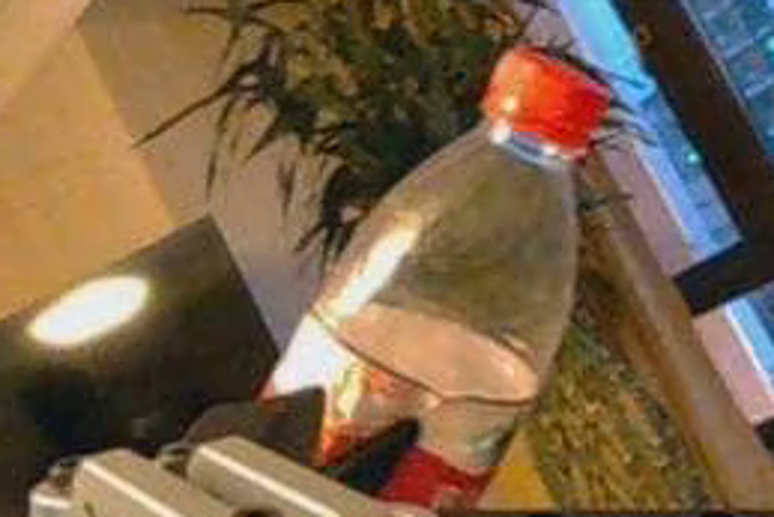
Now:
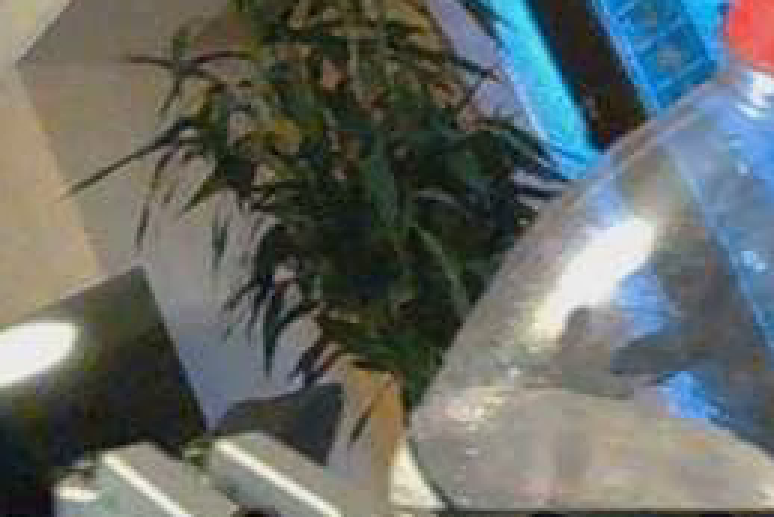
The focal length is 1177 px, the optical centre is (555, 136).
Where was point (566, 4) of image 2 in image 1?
out of view
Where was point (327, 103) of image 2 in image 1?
[383, 42]
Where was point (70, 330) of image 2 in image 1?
[143, 283]
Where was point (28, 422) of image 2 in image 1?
[111, 374]
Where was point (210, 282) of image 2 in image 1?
[281, 226]
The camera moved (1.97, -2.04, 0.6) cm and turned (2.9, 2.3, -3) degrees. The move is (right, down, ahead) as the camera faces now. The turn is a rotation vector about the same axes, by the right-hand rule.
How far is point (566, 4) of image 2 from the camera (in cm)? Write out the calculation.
Match in image 1: out of view, so can't triangulate
Estimated depth ≈ 294.0 cm
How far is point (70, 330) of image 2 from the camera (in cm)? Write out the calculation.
Match in image 1: (143, 283)
Lens distortion: small
Corrected for the turn = (143, 283) rotated by (-2.9, -2.3, 3) degrees = (77, 323)
Shift in x = 77 − 70 = 7 px, too small to triangulate
Estimated depth ≈ 232.7 cm
